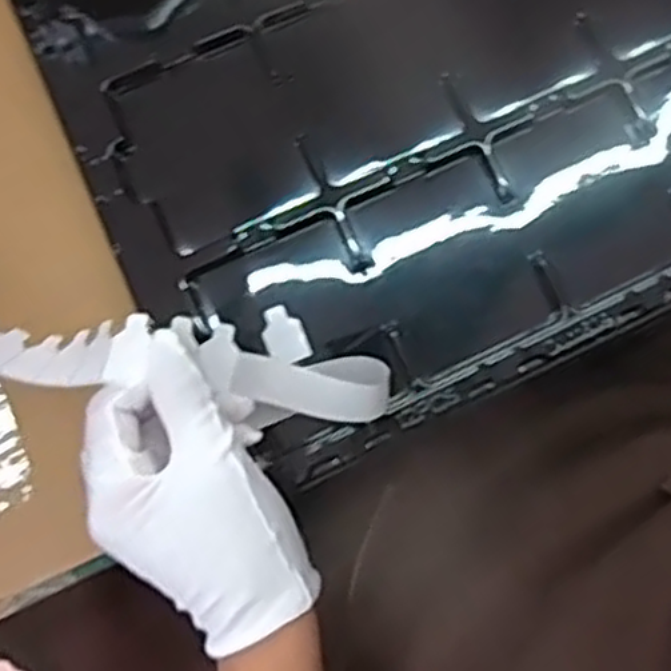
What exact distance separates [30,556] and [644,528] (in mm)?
298

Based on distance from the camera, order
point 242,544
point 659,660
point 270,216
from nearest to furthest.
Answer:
point 659,660, point 242,544, point 270,216

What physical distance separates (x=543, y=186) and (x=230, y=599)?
0.244m

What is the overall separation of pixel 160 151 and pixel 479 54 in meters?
0.178

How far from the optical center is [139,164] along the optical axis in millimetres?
460

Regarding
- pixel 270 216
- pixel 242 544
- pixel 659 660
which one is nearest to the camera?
pixel 659 660

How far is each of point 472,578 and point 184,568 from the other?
0.121 meters

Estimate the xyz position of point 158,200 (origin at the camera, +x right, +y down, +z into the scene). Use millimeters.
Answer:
(-90, -70, 460)

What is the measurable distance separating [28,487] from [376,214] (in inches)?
8.60

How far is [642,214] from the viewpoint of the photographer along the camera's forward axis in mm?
453

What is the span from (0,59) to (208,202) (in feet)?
0.453

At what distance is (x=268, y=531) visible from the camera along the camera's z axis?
0.372 meters

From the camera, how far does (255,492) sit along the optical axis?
373mm

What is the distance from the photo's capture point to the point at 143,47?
45.1 cm

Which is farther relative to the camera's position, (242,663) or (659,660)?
(242,663)

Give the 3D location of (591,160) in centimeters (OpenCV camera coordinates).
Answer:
(13.4, -9.1, 44.8)

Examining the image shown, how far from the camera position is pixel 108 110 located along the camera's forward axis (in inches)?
17.78

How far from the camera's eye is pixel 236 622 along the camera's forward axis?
1.242 feet

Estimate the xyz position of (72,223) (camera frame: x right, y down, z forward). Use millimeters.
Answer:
(-134, -60, 468)

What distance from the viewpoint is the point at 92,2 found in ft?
1.491

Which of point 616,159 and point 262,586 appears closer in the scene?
point 262,586

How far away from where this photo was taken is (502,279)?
1.534 feet
